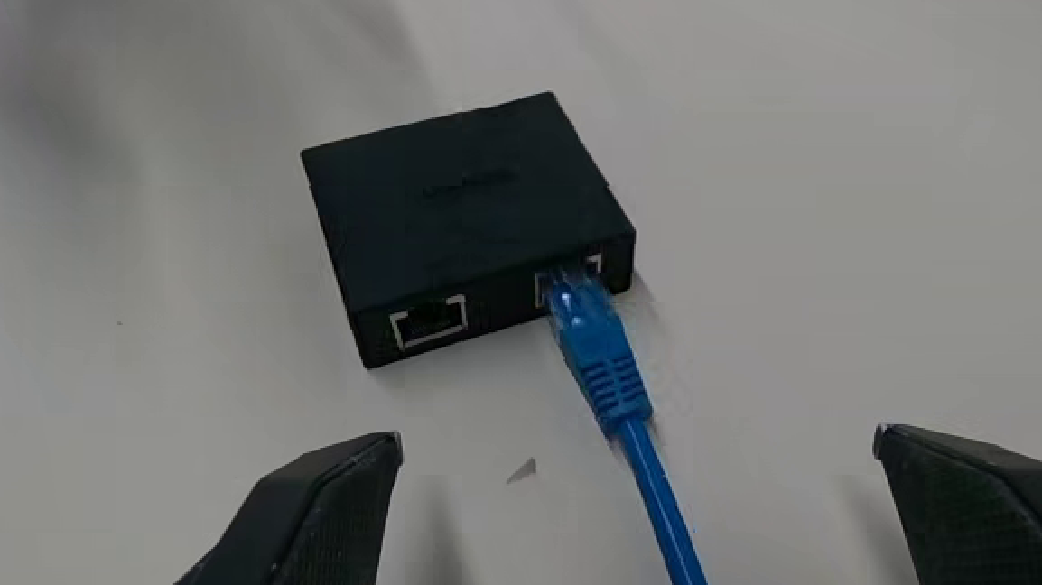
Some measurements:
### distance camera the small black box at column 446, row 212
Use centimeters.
14.2 centimeters

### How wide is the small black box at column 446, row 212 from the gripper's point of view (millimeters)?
57 millimeters

